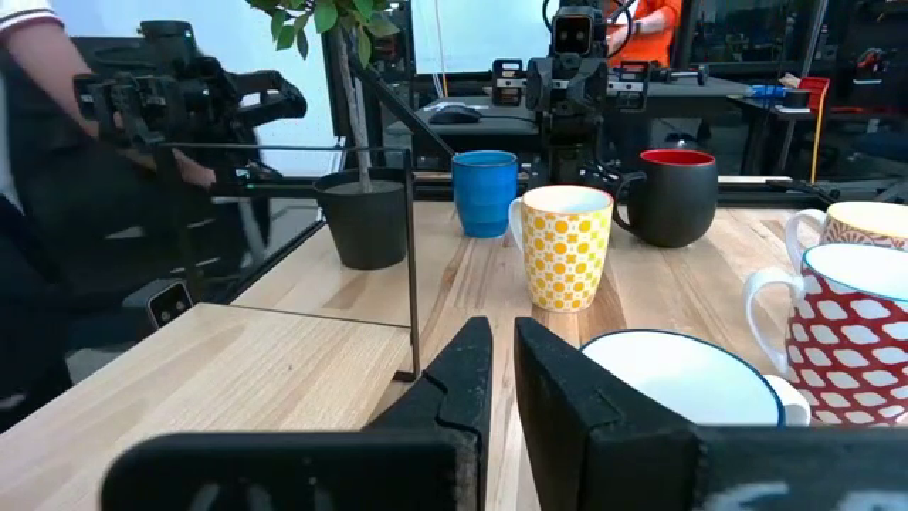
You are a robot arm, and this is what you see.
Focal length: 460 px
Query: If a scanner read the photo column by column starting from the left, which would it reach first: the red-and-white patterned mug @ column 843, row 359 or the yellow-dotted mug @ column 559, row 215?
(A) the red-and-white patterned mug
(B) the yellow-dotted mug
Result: (B) the yellow-dotted mug
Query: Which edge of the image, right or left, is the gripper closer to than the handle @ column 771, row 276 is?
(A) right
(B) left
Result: (B) left
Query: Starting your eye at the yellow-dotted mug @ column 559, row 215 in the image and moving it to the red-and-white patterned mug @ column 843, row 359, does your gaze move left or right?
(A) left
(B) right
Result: (B) right
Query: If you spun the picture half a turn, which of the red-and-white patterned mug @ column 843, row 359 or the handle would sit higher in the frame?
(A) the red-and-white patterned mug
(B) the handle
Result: (A) the red-and-white patterned mug
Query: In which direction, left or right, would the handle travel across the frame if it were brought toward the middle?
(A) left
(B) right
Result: (A) left
